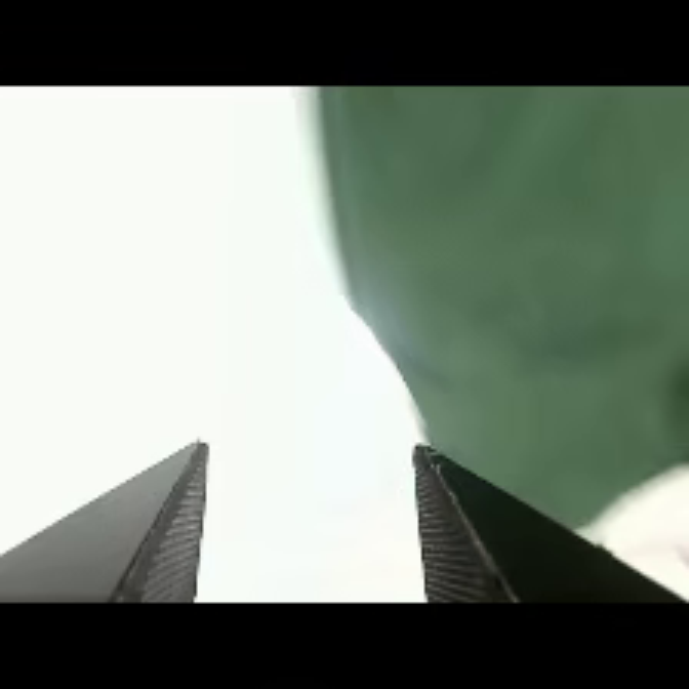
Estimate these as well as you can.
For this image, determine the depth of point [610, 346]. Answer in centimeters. 32.5
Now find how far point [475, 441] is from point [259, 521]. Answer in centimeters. 10.2
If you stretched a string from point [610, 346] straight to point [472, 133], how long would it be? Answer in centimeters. 13.4
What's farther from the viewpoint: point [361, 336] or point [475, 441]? point [475, 441]
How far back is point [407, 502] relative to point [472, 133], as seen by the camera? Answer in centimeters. 10.2
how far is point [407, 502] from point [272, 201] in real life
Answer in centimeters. 17.1
